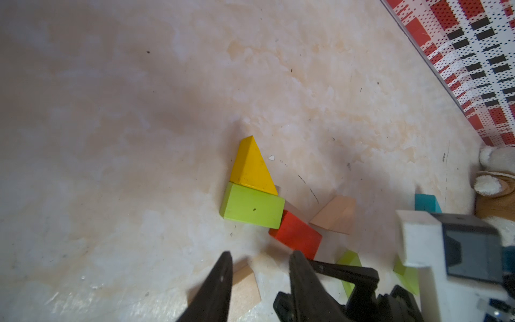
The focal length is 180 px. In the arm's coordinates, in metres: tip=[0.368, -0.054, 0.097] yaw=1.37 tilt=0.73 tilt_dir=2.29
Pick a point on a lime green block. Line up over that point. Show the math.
Lime green block: pixel (252, 206)
Where the gripper would land: (217, 225)
Offset right in the picture ≈ 0.027 m
Offset up in the picture ≈ 0.016 m
Picture right, in the arm's axes = (cos(yaw), sin(yaw)) = (cos(1.37), sin(1.37)) = (0.199, 0.980)
Picture up, in the arm's axes = (-sin(yaw), cos(yaw)) = (-0.980, 0.199)
Move = offset right × picture right + offset up × picture up = 0.027 × (0.199, 0.980) + 0.016 × (-0.980, 0.199) = (-0.010, 0.030) m
New position = tip + move = (0.368, -0.054) + (-0.010, 0.030) = (0.358, -0.024) m
Length of the move = √((-0.010)² + 0.030²) = 0.032 m
Lined up to begin with (within 0.02 m)? 0.032 ≥ 0.02, so no
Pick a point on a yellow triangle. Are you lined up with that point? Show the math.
Yellow triangle: pixel (252, 167)
Where the gripper would land: (217, 225)
Offset right in the picture ≈ 0.021 m
Offset up in the picture ≈ 0.049 m
Picture right, in the arm's axes = (cos(yaw), sin(yaw)) = (cos(1.37), sin(1.37)) = (0.199, 0.980)
Picture up, in the arm's axes = (-sin(yaw), cos(yaw)) = (-0.980, 0.199)
Move = offset right × picture right + offset up × picture up = 0.021 × (0.199, 0.980) + 0.049 × (-0.980, 0.199) = (-0.044, 0.030) m
New position = tip + move = (0.368, -0.054) + (-0.044, 0.030) = (0.324, -0.024) m
Length of the move = √((-0.044)² + 0.030²) = 0.053 m
Lined up (within 0.02 m)? 0.053 ≥ 0.02, so no
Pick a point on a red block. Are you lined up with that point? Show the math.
Red block: pixel (296, 236)
Where the gripper would land: (217, 225)
Offset right in the picture ≈ 0.080 m
Offset up in the picture ≈ -0.016 m
Picture right, in the arm's axes = (cos(yaw), sin(yaw)) = (cos(1.37), sin(1.37)) = (0.199, 0.980)
Picture up, in the arm's axes = (-sin(yaw), cos(yaw)) = (-0.980, 0.199)
Move = offset right × picture right + offset up × picture up = 0.080 × (0.199, 0.980) + (-0.016) × (-0.980, 0.199) = (0.032, 0.075) m
New position = tip + move = (0.368, -0.054) + (0.032, 0.075) = (0.400, 0.021) m
Length of the move = √(0.032² + 0.075²) = 0.082 m
Lined up (within 0.02 m)? 0.082 ≥ 0.02, so no
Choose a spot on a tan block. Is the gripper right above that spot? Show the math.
Tan block: pixel (245, 284)
Where the gripper would land: (217, 225)
Offset right in the picture ≈ 0.022 m
Offset up in the picture ≈ -0.049 m
Picture right, in the arm's axes = (cos(yaw), sin(yaw)) = (cos(1.37), sin(1.37)) = (0.199, 0.980)
Picture up, in the arm's axes = (-sin(yaw), cos(yaw)) = (-0.980, 0.199)
Move = offset right × picture right + offset up × picture up = 0.022 × (0.199, 0.980) + (-0.049) × (-0.980, 0.199) = (0.052, 0.012) m
New position = tip + move = (0.368, -0.054) + (0.052, 0.012) = (0.420, -0.042) m
Length of the move = √(0.052² + 0.012²) = 0.053 m
Lined up (within 0.02 m)? 0.053 ≥ 0.02, so no
